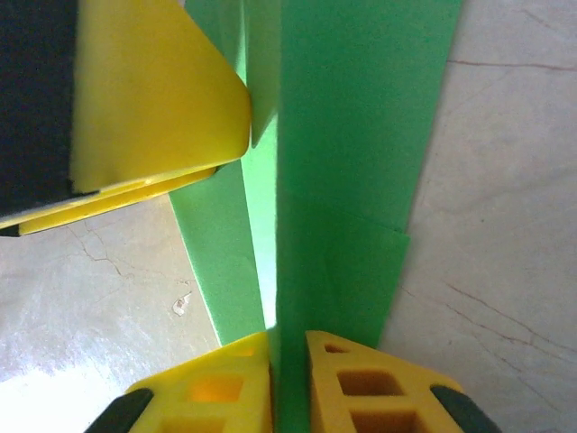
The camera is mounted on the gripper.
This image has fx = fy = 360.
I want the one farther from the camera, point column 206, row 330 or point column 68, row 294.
Point column 68, row 294.
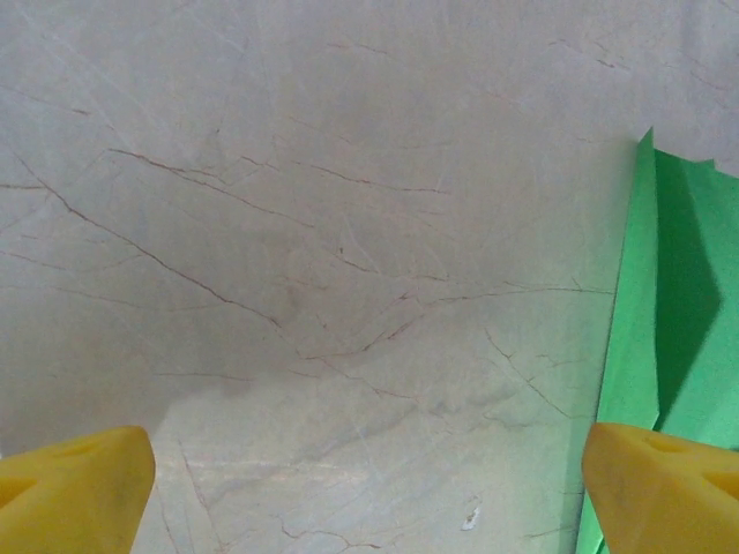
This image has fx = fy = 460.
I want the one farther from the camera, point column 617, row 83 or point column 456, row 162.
Point column 617, row 83.
